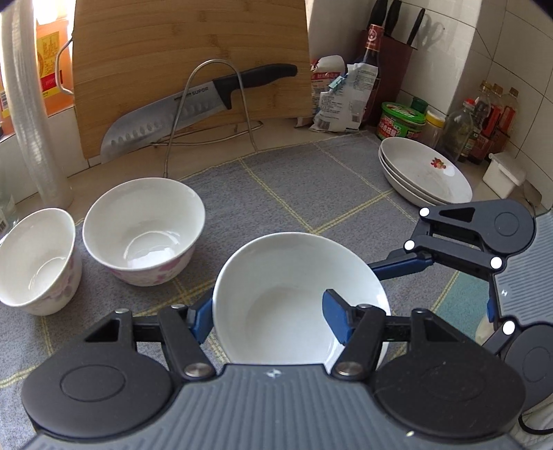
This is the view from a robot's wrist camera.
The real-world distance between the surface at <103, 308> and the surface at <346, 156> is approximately 41 cm.
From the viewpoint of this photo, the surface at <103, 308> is 19 cm away.
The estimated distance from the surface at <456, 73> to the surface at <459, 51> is 6 cm.
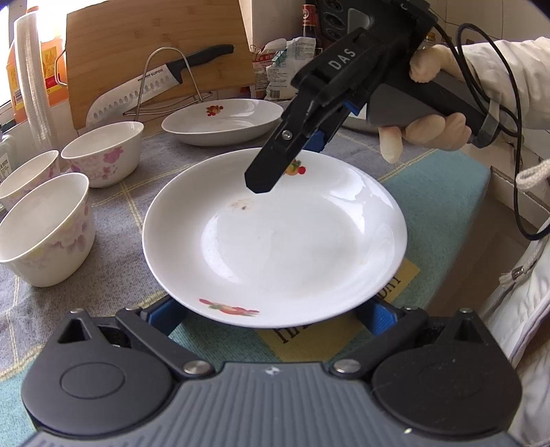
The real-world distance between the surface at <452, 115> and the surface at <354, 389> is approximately 19 cm.
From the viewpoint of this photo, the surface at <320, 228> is 20 cm away.
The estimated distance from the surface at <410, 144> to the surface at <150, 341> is 42 cm.
